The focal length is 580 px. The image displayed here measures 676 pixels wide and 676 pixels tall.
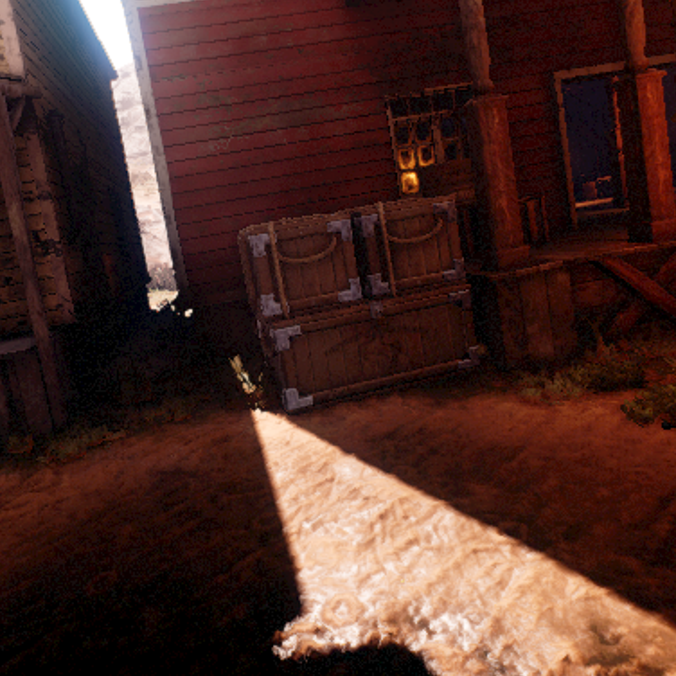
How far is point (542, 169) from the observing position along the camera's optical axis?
8.71m

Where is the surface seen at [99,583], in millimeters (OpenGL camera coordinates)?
(-1342, -1353, -3200)

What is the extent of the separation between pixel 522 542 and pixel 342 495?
115 centimetres

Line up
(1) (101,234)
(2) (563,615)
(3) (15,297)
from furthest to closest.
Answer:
1. (1) (101,234)
2. (3) (15,297)
3. (2) (563,615)

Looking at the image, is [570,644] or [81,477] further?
[81,477]

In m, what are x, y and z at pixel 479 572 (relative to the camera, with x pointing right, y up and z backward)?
(0.64, -1.09, -2.91)

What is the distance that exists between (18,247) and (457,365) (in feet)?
15.1

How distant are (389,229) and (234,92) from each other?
350cm

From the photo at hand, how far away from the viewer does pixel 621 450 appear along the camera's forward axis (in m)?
3.97

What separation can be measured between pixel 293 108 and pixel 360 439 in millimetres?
5058

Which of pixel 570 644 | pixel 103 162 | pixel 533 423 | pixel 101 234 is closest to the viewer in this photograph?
pixel 570 644

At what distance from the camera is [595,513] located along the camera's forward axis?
330cm

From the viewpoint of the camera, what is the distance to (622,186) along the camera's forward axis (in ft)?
42.1

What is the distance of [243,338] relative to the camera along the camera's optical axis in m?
8.22

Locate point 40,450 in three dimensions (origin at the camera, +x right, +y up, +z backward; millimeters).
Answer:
(-2973, -1104, -5526)

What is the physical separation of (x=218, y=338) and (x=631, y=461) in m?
5.60

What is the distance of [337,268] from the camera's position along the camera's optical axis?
5.59 m

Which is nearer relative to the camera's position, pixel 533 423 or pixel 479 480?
pixel 479 480

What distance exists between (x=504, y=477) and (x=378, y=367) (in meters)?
2.14

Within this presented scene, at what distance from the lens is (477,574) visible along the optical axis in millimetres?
2904

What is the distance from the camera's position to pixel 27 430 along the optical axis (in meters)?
5.73

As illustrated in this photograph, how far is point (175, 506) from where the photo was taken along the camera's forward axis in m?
3.97

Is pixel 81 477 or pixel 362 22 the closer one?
pixel 81 477
